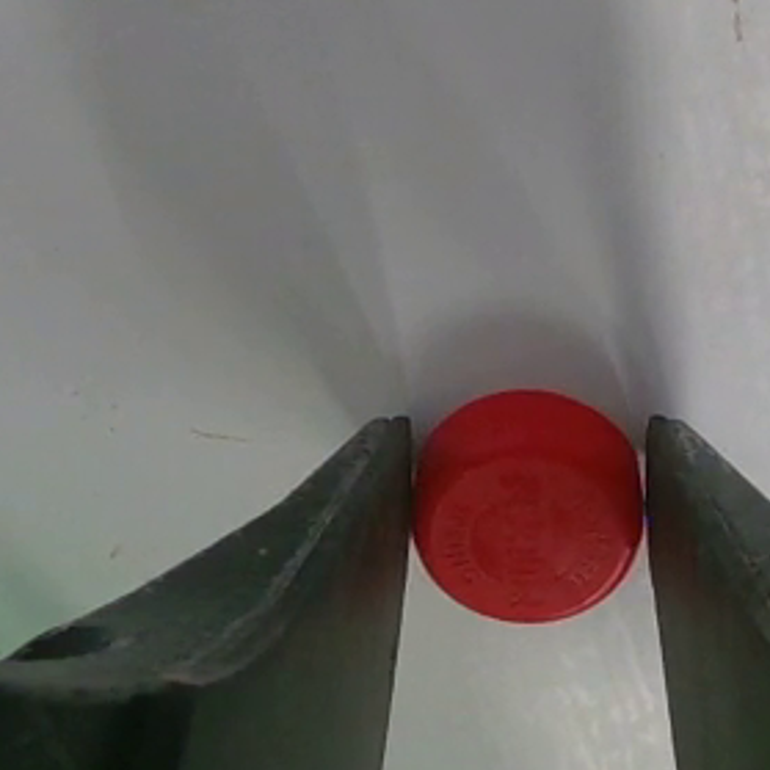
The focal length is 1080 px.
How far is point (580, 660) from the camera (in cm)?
16.7
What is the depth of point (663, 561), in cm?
13.1
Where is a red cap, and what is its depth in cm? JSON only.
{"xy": [525, 503], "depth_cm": 14.2}
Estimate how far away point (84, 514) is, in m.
0.158
